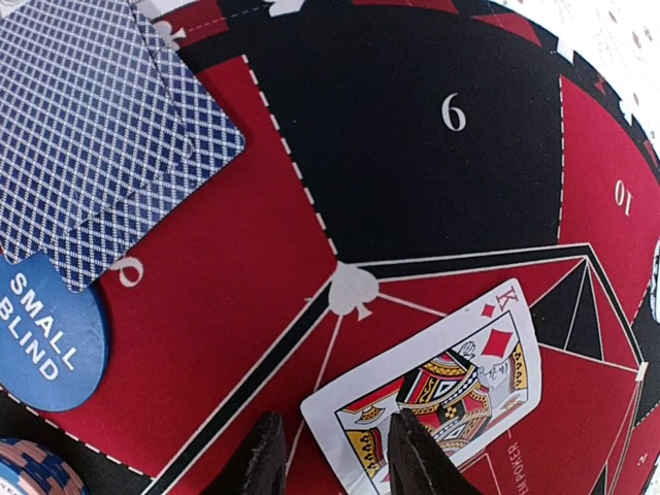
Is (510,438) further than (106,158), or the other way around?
(510,438)

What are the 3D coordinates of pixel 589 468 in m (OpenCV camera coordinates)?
(0.151, 0.131, 0.138)

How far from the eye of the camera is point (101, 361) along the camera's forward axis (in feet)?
0.256

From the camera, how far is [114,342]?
8.2cm

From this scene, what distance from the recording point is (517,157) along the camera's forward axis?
0.115 meters

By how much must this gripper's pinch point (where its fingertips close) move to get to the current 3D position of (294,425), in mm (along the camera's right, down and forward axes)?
(-12, 1, 1)

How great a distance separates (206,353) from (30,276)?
0.184 feet

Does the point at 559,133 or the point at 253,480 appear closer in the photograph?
the point at 253,480

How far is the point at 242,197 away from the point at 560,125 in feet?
0.429

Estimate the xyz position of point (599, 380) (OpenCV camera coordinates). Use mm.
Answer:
(136, 69, 133)

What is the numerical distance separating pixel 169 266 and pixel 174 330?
17 millimetres

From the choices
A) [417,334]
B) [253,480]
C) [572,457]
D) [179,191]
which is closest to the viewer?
[253,480]

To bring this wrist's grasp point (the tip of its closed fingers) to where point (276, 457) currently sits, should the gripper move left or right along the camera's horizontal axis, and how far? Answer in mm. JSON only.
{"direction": "left", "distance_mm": 17}

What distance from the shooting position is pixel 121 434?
8.2cm

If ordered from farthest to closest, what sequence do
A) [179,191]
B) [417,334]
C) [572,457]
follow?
[572,457]
[417,334]
[179,191]

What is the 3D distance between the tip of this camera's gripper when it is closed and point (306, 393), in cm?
1.3

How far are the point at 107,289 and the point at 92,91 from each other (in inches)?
2.20

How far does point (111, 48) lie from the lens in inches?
3.02

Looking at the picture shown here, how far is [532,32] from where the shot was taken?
120 mm

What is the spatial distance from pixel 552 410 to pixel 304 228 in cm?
13.5

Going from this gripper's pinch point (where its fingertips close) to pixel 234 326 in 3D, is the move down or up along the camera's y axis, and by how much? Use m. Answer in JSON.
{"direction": "up", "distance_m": 0.030}

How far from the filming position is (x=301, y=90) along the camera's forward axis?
0.311 ft

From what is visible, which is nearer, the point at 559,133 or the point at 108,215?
the point at 108,215

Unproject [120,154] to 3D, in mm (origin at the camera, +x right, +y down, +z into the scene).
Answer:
(-56, -24, 80)

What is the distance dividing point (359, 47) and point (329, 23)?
1.3 centimetres

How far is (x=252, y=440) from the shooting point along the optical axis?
7.4cm

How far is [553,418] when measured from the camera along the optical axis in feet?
0.408
